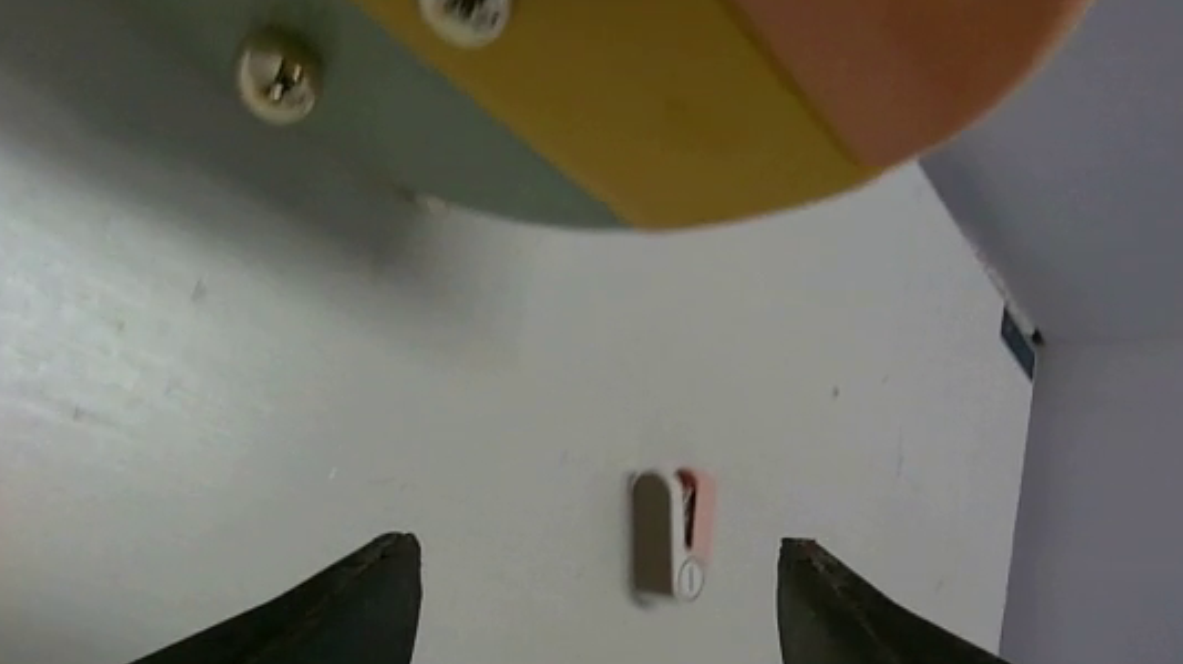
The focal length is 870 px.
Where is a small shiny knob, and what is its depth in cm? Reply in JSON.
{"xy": [280, 71], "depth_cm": 22.4}
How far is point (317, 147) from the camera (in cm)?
29.9
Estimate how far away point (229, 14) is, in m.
0.220
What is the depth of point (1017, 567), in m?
0.887
